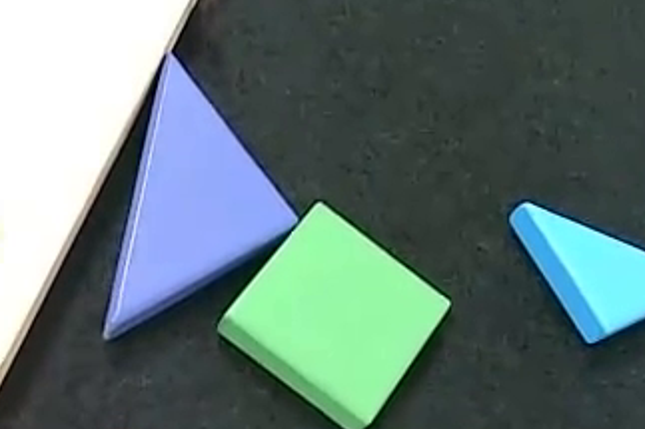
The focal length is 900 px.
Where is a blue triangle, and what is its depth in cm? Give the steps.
Position in the image: (208, 210)
Edge pixels: (134, 196), (288, 231)
Apparent size = √((288 - 134)² + (231 - 196)²) = 158 px
Physical size ≈ 3.2 cm
Depth = focal length · physical size / apparent size = 900 · 3.2 / 158 = 18.2 cm
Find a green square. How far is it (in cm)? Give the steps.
Position in the image: (332, 318)
Edge pixels: (265, 264), (405, 370)
Apparent size = √((405 - 265)² + (370 - 264)²) = 176 px
Physical size ≈ 3.5 cm
Depth = focal length · physical size / apparent size = 900 · 3.5 / 176 = 17.9 cm
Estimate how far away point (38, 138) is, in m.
0.186
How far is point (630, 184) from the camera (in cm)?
22.0
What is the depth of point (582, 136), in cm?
22.2
